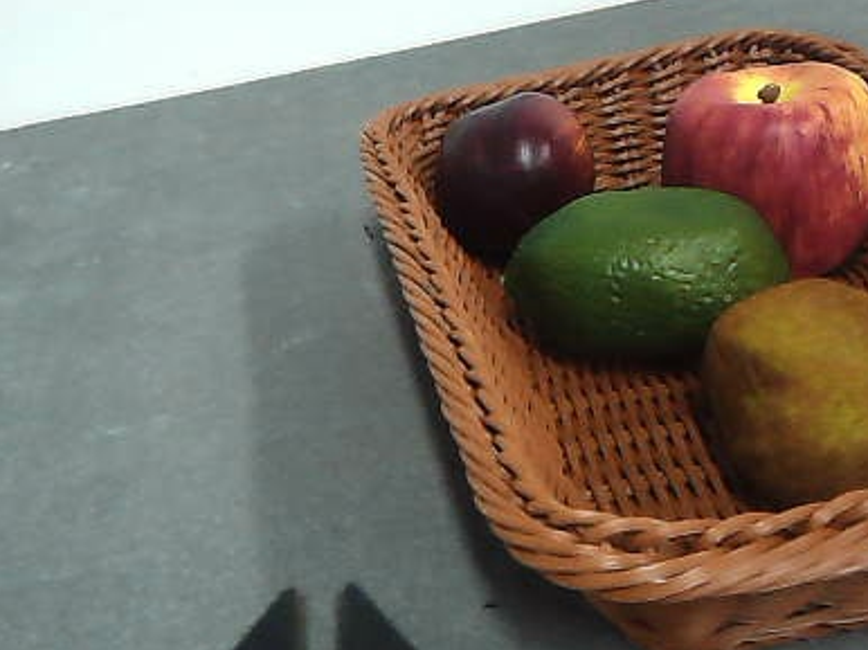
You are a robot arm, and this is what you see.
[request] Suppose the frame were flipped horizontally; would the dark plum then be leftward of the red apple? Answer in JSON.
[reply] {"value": "no"}
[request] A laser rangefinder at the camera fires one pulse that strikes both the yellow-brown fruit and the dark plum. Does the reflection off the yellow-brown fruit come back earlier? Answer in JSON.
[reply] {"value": "yes"}
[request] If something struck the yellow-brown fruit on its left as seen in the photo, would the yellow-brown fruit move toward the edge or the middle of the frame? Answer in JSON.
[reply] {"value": "the edge"}
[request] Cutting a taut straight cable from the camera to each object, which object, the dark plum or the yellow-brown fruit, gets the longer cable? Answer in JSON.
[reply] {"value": "the dark plum"}
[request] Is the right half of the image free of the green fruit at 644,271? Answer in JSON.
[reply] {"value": "no"}
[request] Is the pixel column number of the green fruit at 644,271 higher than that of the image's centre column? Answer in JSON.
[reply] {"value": "yes"}
